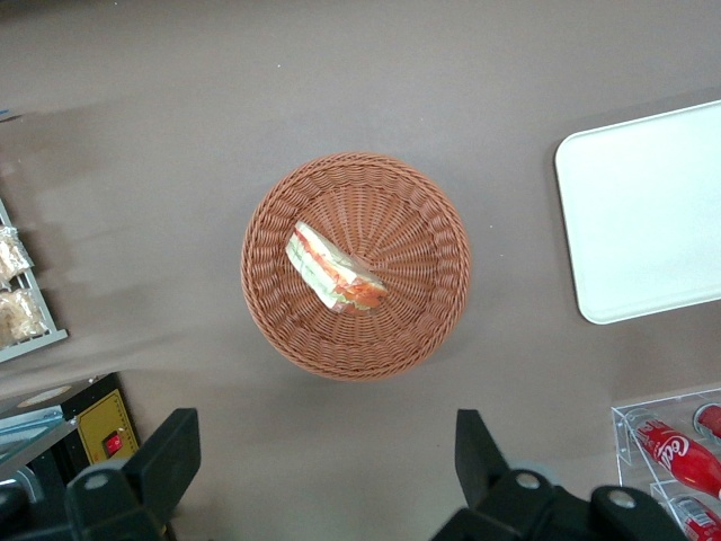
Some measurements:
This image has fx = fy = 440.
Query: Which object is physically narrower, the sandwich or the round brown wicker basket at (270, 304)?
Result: The sandwich.
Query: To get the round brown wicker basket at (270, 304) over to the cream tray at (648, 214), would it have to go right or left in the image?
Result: Right.
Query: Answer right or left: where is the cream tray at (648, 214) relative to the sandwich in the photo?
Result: Right.
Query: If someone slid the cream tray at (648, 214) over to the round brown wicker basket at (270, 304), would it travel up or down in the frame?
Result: Down.
